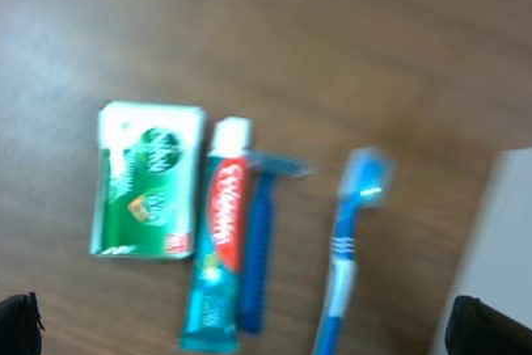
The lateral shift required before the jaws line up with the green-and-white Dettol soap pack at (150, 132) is two inches left.
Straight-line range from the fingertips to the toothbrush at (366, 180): eight inches.
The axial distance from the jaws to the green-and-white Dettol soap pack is six inches.
